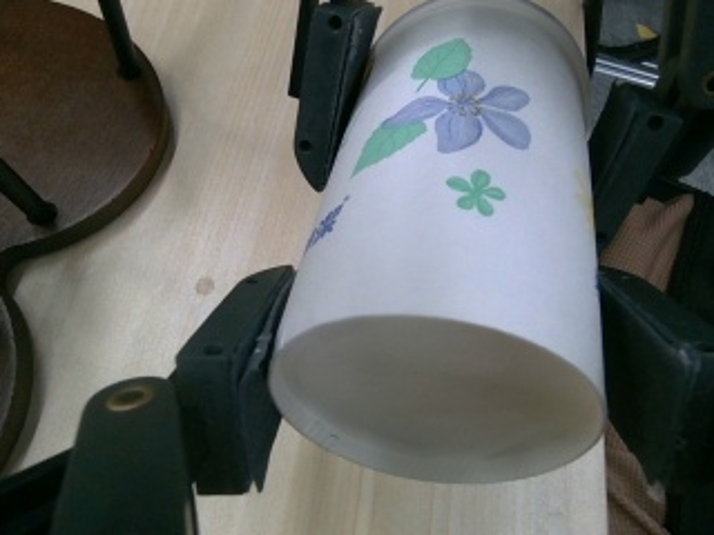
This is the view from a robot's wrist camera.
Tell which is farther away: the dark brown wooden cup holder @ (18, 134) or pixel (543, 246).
Of the dark brown wooden cup holder @ (18, 134) and pixel (543, 246), the camera is farther from the dark brown wooden cup holder @ (18, 134).
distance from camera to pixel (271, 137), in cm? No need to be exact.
Measured from the camera, pixel (271, 137) is 20cm away.
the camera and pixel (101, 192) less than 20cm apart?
yes
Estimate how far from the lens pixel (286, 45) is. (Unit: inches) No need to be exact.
Seen from the camera, pixel (286, 45) lies at a depth of 9in.
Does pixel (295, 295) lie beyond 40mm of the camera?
yes
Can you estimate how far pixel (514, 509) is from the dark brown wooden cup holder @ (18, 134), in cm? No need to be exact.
Pixel (514, 509) lies at a distance from the dark brown wooden cup holder @ (18, 134) of about 21cm.
